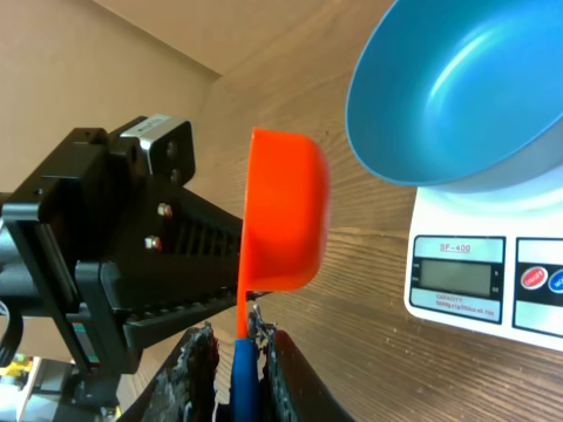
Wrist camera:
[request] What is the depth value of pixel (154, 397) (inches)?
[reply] Its depth is about 2.3 in.
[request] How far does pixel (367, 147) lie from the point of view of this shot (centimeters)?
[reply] Close to 28.1 cm.
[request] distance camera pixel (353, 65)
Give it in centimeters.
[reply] Roughly 48.8 cm from the viewpoint.
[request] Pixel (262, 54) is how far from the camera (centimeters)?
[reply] Approximately 74.5 cm.
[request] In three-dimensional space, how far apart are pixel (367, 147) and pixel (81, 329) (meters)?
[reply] 0.218 m
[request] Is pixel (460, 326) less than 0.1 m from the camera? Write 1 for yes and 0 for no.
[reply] 0
